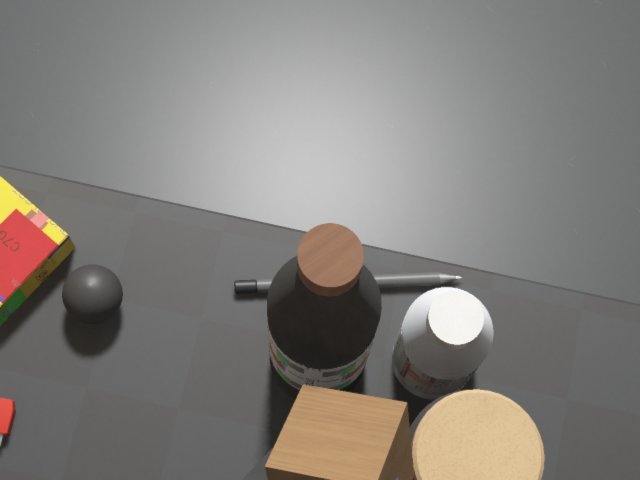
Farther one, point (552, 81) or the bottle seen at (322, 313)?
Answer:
point (552, 81)
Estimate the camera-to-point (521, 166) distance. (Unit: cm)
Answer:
172.2
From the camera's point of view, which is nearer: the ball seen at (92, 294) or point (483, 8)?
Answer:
ball seen at (92, 294)
